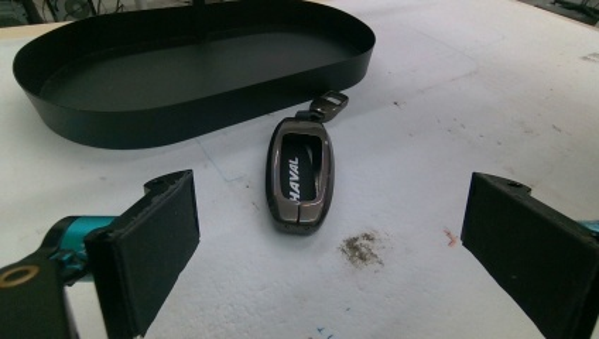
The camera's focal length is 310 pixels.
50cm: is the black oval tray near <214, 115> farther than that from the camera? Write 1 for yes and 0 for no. 0
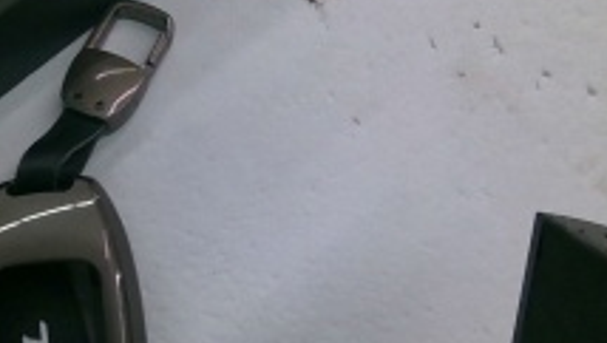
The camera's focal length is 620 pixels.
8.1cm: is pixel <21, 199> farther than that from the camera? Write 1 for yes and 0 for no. 1
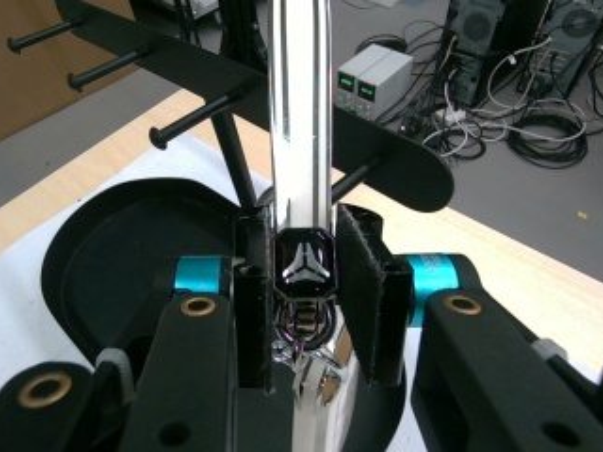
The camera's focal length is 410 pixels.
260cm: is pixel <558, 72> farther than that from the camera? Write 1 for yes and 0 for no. 0
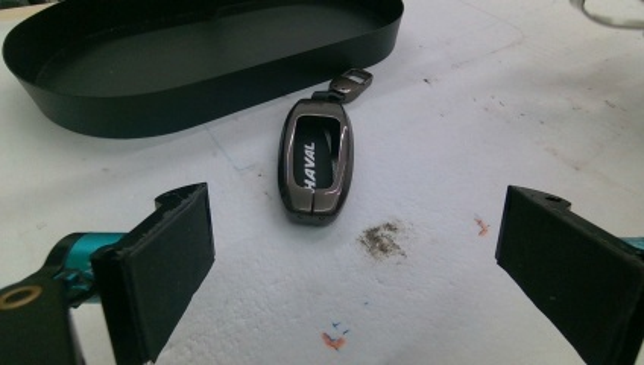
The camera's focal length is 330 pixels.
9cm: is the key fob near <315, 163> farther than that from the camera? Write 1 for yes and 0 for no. 1
